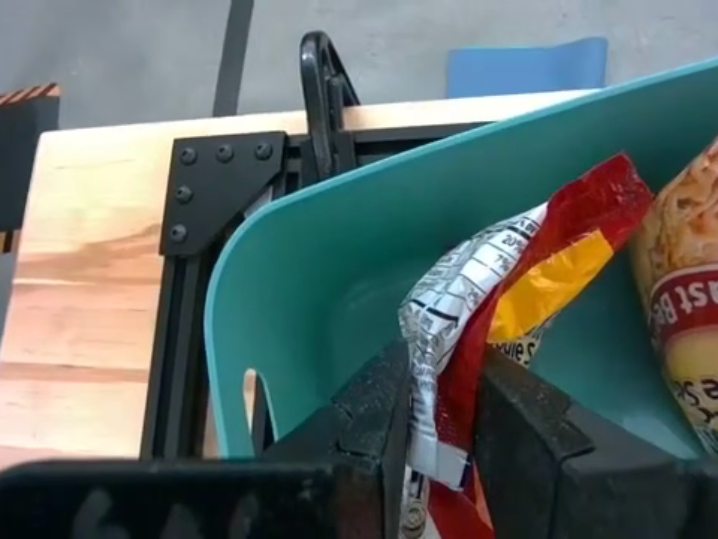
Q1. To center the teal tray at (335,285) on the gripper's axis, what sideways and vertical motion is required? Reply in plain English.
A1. Move the gripper 1.4 inches left and 0.8 inches down.

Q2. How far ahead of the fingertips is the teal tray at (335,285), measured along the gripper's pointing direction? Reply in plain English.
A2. About 3.9 inches along the axis.

